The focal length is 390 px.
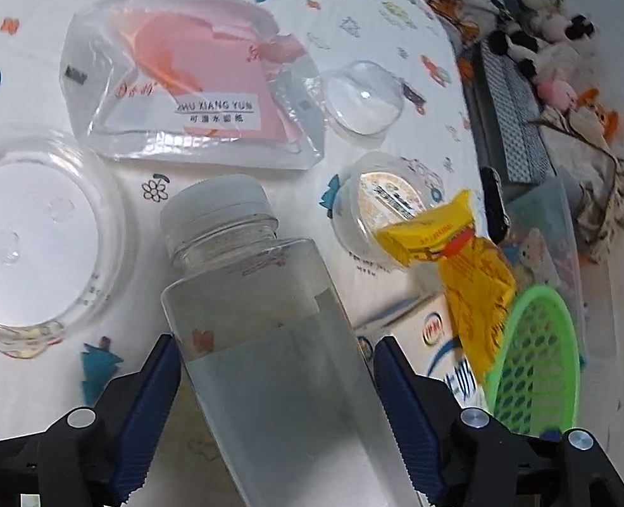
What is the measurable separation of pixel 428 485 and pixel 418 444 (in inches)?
0.44

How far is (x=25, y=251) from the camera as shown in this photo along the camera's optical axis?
0.132m

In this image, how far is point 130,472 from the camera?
67mm

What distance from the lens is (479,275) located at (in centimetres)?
17.5

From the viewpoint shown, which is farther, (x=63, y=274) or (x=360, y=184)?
(x=360, y=184)

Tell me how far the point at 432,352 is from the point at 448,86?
0.309 meters

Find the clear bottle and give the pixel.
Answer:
(276, 371)

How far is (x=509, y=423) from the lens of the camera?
0.460m

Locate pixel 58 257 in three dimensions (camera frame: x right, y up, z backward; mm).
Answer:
(-107, -2, -140)

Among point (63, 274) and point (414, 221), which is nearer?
point (63, 274)

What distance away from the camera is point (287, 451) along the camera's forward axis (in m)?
0.102

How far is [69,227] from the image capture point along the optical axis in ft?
0.478

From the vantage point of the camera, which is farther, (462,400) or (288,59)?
(462,400)

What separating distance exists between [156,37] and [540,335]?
0.505m

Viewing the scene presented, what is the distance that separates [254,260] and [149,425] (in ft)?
0.184

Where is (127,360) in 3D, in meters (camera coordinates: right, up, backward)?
(-0.077, -0.046, -0.148)

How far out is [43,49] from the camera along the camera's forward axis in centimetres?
15.0

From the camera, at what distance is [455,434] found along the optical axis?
0.076 metres
